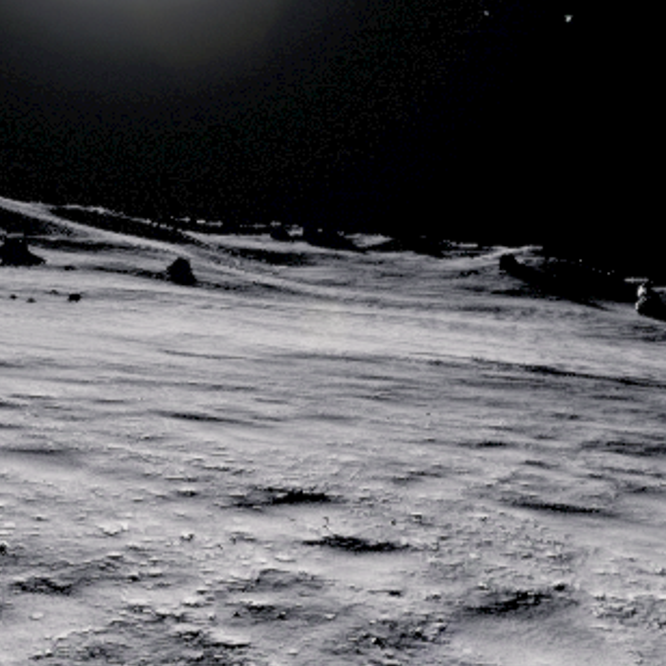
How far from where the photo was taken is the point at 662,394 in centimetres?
1719

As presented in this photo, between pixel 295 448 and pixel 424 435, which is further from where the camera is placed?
pixel 424 435

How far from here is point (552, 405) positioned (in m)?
13.3

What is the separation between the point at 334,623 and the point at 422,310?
5123 cm

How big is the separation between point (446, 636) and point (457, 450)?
195 inches

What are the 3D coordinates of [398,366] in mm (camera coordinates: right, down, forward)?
(1616, 895, 16874)

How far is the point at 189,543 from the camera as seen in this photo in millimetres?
4049

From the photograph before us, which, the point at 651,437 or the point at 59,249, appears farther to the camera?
the point at 59,249

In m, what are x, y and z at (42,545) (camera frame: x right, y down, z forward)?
(-1.60, 1.19, 3.77)

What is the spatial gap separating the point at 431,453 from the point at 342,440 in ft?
3.37

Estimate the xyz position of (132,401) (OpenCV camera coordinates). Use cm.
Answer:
(-249, 91, 881)

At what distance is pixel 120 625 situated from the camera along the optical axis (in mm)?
2912

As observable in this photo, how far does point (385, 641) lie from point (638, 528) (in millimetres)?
3442

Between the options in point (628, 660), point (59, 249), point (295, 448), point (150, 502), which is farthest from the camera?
point (59, 249)

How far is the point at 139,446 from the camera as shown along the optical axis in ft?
21.2

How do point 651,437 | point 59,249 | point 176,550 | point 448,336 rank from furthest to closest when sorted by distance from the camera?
point 59,249 → point 448,336 → point 651,437 → point 176,550

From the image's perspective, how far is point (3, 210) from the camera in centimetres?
6902

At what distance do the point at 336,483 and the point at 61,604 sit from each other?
3.11m

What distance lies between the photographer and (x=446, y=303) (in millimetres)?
64025

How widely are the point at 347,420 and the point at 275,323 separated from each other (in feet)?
52.5

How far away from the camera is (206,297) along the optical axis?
115 feet

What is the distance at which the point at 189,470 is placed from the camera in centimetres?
580
